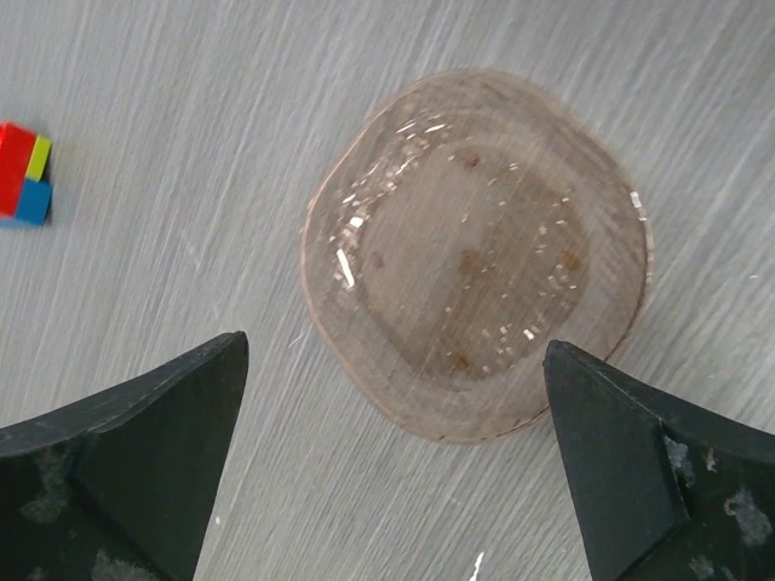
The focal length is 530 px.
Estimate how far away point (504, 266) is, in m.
0.227
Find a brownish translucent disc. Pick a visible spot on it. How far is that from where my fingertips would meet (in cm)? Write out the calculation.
Where the fingertips would meet: at (391, 351), depth ≈ 14.9 cm
Brownish translucent disc: at (476, 254), depth ≈ 23.3 cm
Ahead = object depth - fingertip depth = 23.3 - 14.9 = 8.4 cm
Right of the fingertips ≈ 3.6 cm
Down from the fingertips ≈ -3.3 cm
Distance = √(ahead² + right² + down²) = √(8.4² + 3.6² + (-3.3)²) = 9.7 cm
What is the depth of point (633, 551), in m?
0.093
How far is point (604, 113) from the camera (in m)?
0.206
